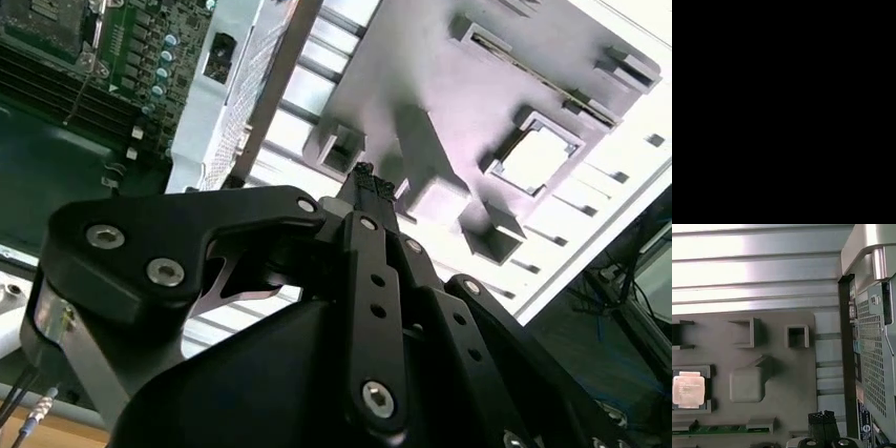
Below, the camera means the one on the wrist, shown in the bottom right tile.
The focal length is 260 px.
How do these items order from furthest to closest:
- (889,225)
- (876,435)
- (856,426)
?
(856,426)
(876,435)
(889,225)

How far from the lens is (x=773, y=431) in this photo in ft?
1.20

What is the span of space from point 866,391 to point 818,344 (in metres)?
0.10

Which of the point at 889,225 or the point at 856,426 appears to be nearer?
the point at 889,225

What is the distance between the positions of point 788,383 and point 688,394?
135mm

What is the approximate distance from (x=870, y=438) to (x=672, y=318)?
1.063 feet

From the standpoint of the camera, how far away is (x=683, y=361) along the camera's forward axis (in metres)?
0.38

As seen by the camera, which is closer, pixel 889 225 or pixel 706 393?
pixel 889 225

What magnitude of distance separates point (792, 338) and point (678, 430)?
19.4cm

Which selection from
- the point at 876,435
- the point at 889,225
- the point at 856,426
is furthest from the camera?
the point at 856,426

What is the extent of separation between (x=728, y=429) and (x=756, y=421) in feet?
0.12

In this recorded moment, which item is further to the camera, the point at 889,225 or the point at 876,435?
the point at 876,435

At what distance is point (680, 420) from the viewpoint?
0.38 metres

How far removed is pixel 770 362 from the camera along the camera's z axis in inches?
14.30

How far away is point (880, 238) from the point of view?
0.20 m

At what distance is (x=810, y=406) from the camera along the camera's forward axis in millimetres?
368

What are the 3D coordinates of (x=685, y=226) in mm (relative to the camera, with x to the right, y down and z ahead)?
(-144, -159, 381)

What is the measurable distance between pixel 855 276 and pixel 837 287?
0.194 ft

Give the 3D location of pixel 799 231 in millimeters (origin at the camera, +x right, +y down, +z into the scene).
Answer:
(23, -153, 370)

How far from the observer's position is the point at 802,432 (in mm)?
365

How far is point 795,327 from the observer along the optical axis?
0.33m

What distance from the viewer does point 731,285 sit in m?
0.38

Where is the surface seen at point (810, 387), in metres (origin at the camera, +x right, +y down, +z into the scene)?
(0.038, 0.073, 0.368)
